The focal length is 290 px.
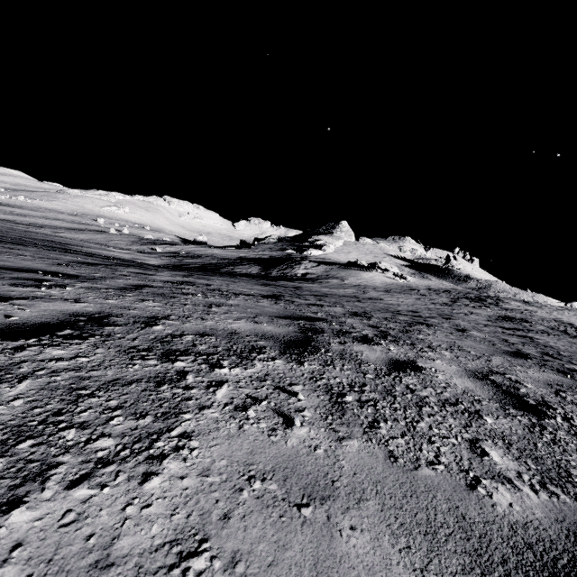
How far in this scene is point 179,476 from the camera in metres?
1.05

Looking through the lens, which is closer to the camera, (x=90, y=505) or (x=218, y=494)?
(x=90, y=505)

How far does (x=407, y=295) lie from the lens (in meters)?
21.5

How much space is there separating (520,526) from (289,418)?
41.2 inches

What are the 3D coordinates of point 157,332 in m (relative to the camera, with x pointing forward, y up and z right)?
(2.57, -0.39, -1.17)

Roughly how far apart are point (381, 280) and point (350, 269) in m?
4.88

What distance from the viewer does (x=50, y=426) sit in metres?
1.16

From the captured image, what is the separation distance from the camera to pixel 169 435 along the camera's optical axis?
1.25 m

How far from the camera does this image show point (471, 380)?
3.07 metres

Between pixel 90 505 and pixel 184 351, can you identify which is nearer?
pixel 90 505

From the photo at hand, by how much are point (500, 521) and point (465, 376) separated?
2.32 meters

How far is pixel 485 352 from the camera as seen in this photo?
4891 mm

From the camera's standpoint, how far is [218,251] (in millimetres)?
47062

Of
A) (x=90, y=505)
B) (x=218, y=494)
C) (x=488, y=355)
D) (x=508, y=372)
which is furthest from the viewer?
(x=488, y=355)

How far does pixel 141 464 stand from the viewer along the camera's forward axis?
1.07 meters

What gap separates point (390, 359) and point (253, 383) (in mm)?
1942

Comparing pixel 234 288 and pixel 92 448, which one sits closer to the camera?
pixel 92 448

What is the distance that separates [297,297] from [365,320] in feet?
8.25

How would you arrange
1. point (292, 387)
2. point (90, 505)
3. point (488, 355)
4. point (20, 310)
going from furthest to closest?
1. point (488, 355)
2. point (20, 310)
3. point (292, 387)
4. point (90, 505)

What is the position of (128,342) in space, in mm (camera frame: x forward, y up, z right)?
(2203, -410, -1222)

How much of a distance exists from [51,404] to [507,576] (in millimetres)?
1850

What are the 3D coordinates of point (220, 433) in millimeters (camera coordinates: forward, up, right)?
(1343, -673, -317)

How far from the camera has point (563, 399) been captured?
10.0 ft
